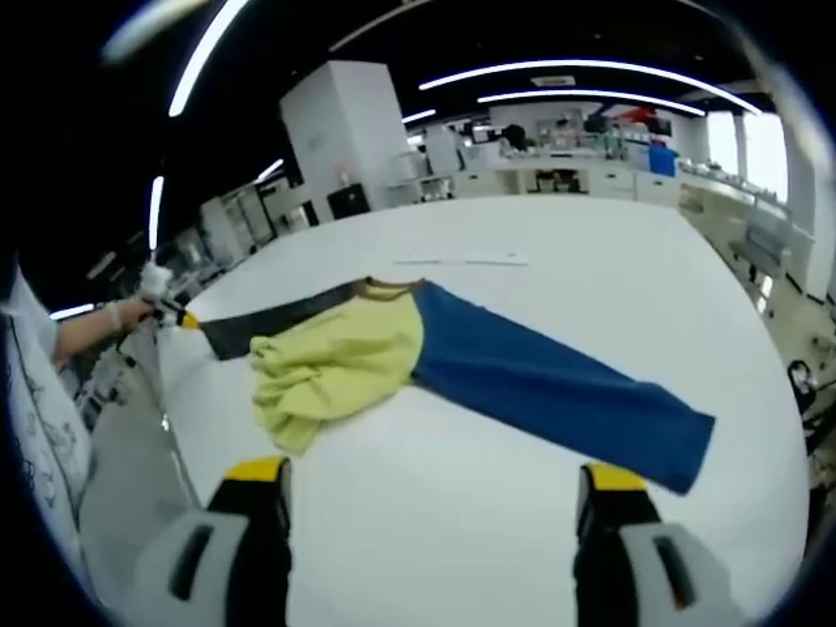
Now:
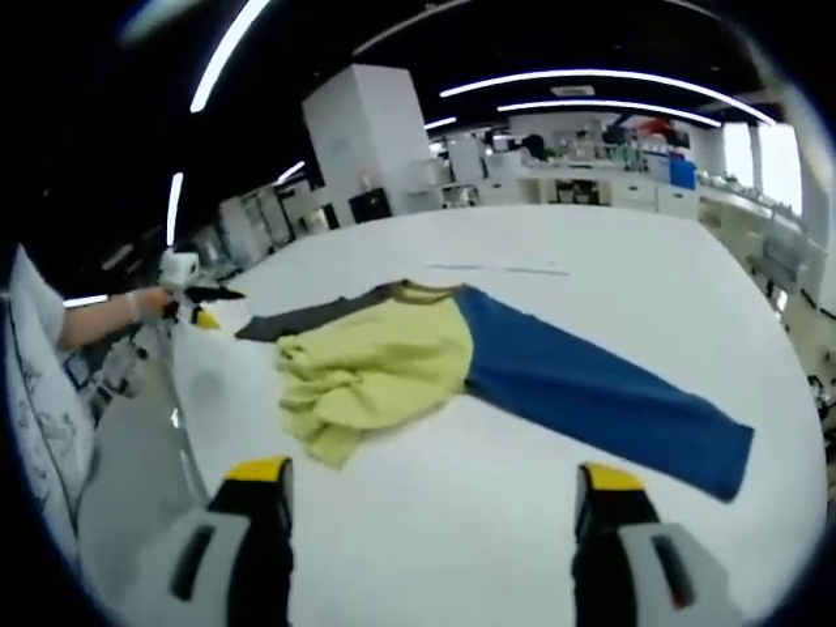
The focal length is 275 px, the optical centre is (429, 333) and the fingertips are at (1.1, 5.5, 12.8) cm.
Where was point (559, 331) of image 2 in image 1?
[508, 321]
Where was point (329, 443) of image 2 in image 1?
[293, 433]
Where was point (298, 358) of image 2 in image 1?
[268, 357]
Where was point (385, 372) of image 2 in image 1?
[341, 367]
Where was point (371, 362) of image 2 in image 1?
[329, 358]
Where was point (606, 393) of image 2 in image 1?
[552, 383]
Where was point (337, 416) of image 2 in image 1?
[299, 408]
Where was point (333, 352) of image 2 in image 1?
[298, 349]
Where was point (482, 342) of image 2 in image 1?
[435, 336]
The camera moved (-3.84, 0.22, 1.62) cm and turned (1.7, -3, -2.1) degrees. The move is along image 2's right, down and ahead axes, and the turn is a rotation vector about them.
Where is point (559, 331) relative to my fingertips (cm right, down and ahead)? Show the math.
Match in image 1: (508, 321)
Lens distortion: too large to triangulate
Estimated depth ≈ 30.8 cm
Right of the camera ≈ 15.8 cm
Down from the camera ≈ -0.3 cm
From the fingertips = (right, down, depth) - fingertips = (15.8, -0.3, 30.8) - (1.1, 5.5, 12.8) = (14.7, -5.8, 18.0) cm
If I closed now, would that point be between the fingertips? no
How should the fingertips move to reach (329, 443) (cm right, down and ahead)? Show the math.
Match in image 1: (293, 433)
Lens distortion: too large to triangulate
Estimated depth ≈ 25.1 cm
Right of the camera ≈ -10.2 cm
Down from the camera ≈ 11.2 cm
From the fingertips = (right, down, depth) - fingertips = (-10.2, 11.2, 25.1) - (1.1, 5.5, 12.8) = (-11.3, 5.7, 12.3) cm
If I closed now, would that point be between the fingertips? no
